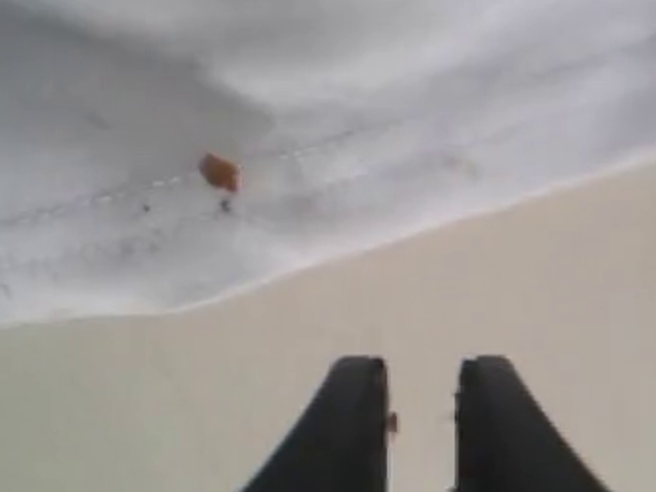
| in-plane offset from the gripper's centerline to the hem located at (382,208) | 0.2 inches left, 0.2 inches up. |
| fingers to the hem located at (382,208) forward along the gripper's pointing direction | 2.1 inches. |
